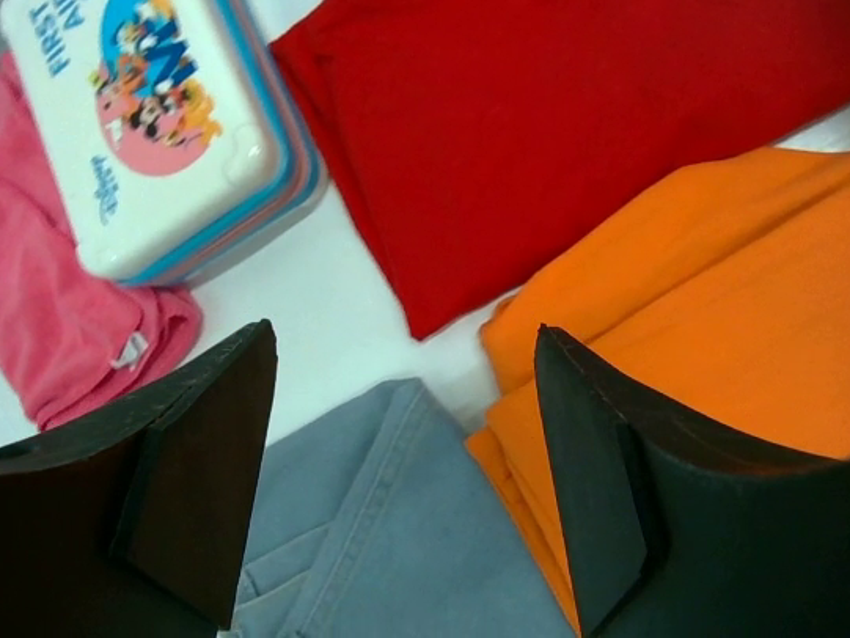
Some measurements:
Would the pink towel near column 76, row 340 appear on the left or right if this photo were shown unmirrored?
left
Which side edge of the image, left or right, would the orange cloth near column 761, row 288 reach if pushed sideways along the longest route out?
left
With the camera turning leftward, would whatever is at the centre of the current view leave the shot earlier or later than the orange cloth near column 761, row 288?
later
